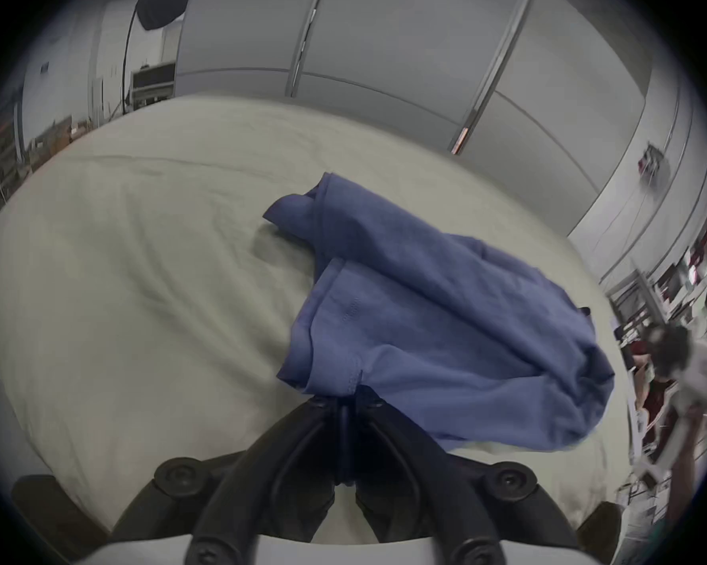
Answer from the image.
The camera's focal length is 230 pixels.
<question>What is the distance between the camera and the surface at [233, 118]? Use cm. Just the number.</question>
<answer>33.7</answer>
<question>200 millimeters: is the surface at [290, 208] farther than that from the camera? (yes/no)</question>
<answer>no</answer>
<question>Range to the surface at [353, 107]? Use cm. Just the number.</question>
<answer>103.1</answer>
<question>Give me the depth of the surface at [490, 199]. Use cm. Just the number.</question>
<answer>44.8</answer>
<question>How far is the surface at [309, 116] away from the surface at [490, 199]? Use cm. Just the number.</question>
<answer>47.5</answer>
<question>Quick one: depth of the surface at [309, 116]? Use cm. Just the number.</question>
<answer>45.3</answer>
